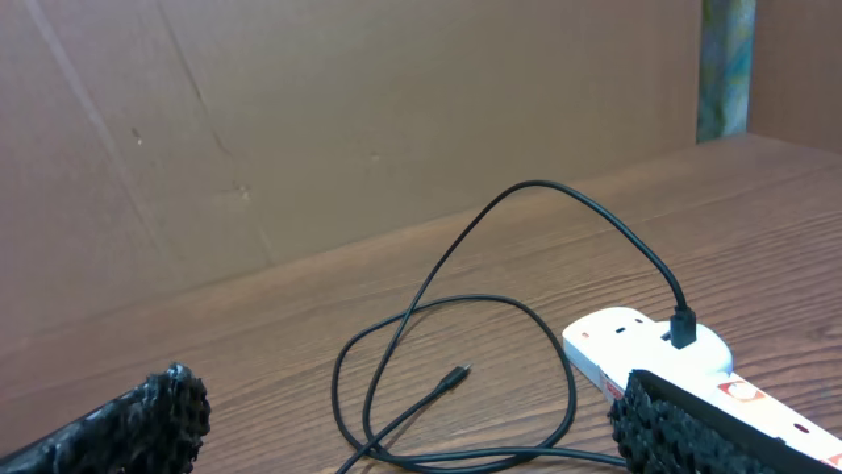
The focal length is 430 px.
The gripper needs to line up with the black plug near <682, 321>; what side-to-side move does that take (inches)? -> Right 6.3 inches.
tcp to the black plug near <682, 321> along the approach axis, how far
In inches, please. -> 5.6 inches.
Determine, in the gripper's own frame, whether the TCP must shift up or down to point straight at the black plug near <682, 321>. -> Down.
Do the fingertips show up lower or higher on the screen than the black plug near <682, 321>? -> Lower.
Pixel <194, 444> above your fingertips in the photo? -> No.
